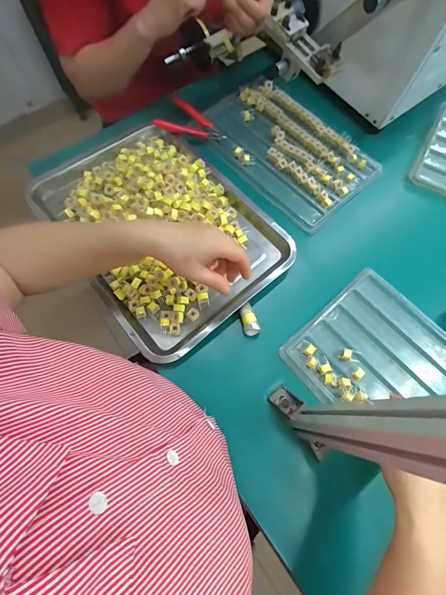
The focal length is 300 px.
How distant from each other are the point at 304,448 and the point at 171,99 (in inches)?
24.98

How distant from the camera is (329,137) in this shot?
569 mm

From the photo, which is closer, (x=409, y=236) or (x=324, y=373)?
(x=324, y=373)

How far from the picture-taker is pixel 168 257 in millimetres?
316

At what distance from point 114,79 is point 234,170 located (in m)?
0.283

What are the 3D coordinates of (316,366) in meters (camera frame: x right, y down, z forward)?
(0.129, 0.096, 0.414)

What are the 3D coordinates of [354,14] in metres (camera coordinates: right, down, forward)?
(0.175, -0.376, 0.396)

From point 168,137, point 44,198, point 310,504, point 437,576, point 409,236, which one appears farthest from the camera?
point 409,236

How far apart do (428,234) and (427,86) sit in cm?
27.2

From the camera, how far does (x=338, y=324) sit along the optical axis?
0.447 metres

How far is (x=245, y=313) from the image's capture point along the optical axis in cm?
43.5

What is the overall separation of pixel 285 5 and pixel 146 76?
0.336 meters

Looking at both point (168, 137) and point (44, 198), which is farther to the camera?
point (168, 137)

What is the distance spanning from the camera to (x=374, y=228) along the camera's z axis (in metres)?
0.620

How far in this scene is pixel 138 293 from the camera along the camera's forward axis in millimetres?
438

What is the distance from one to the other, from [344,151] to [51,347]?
57.8 centimetres

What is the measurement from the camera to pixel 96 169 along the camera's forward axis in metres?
0.506

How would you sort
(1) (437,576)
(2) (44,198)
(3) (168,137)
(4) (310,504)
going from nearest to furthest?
1. (1) (437,576)
2. (4) (310,504)
3. (2) (44,198)
4. (3) (168,137)

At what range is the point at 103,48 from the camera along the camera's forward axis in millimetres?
479

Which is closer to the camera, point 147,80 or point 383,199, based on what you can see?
point 383,199

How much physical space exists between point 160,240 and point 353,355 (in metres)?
0.312

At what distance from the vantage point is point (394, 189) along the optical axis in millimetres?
566

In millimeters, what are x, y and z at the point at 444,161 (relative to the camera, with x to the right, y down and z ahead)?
(410, -252, 553)
